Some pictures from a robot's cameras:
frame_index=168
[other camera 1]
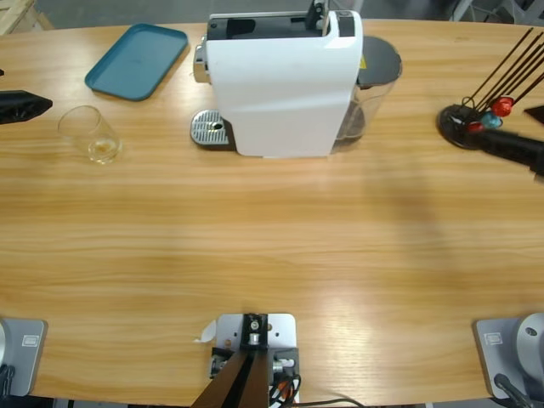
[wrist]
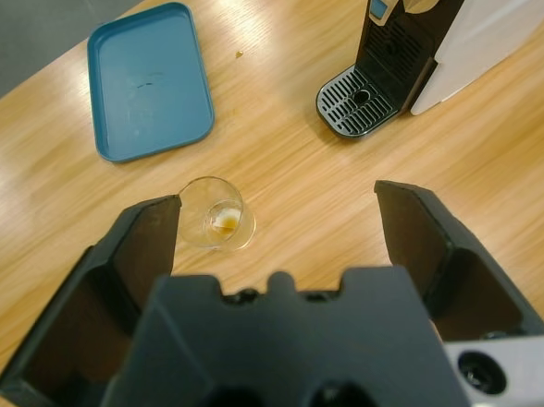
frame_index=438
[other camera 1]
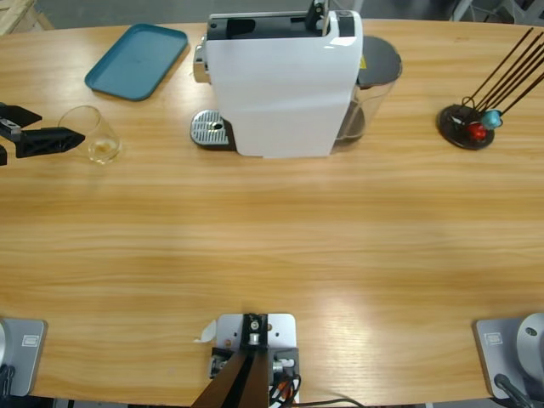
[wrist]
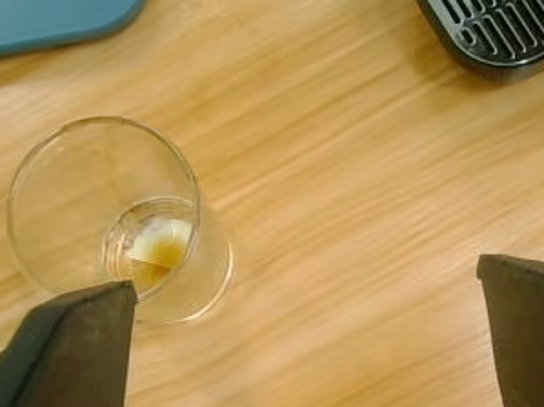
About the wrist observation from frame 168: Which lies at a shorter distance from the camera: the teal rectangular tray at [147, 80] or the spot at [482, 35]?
The spot at [482, 35]
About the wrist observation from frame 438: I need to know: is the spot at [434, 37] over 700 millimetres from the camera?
No
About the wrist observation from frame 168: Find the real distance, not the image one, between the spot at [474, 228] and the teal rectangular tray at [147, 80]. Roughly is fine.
474 millimetres
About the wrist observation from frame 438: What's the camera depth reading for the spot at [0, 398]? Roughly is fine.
77 millimetres
